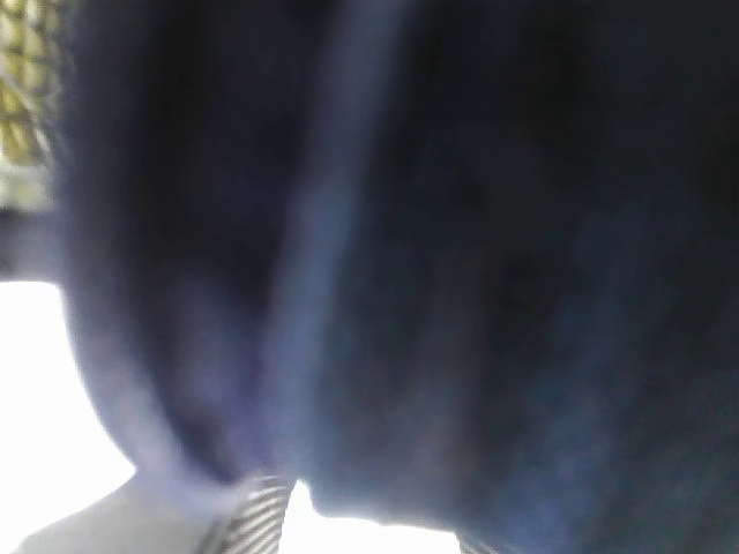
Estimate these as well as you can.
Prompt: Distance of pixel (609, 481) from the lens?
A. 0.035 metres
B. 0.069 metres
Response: B.

